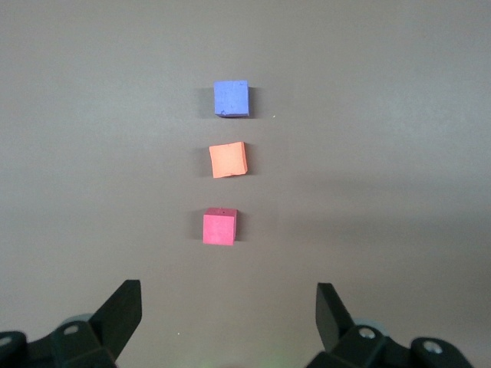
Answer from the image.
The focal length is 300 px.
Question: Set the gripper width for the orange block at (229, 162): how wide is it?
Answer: I'd put it at 6.3 centimeters.

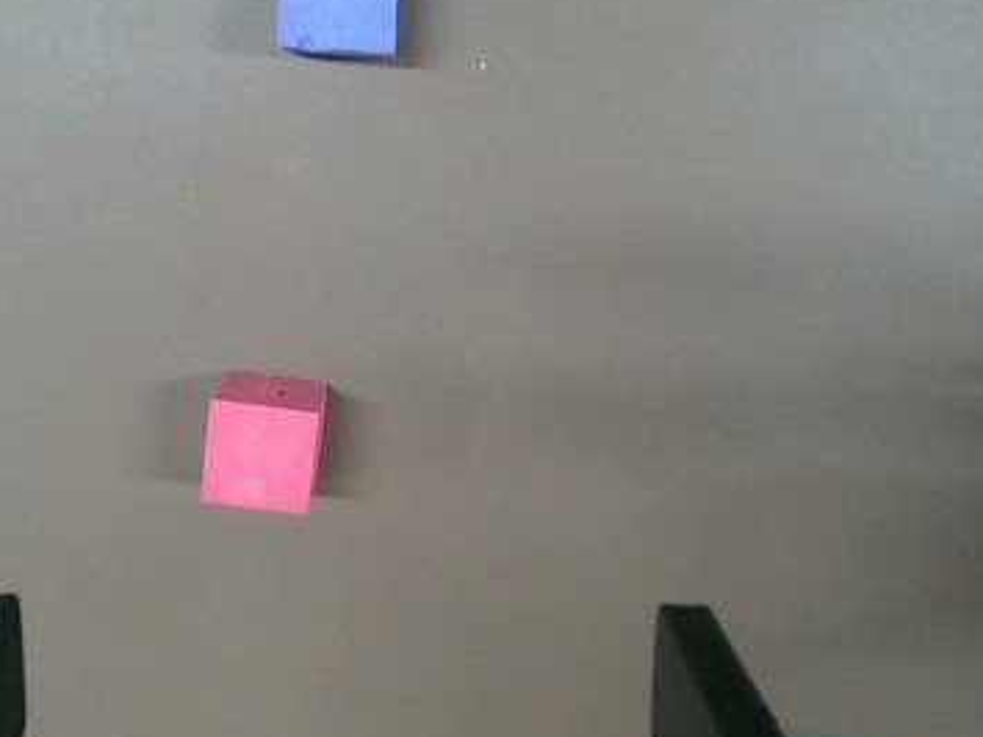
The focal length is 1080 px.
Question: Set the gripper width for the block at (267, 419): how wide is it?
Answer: I'd put it at 6.0 centimeters.

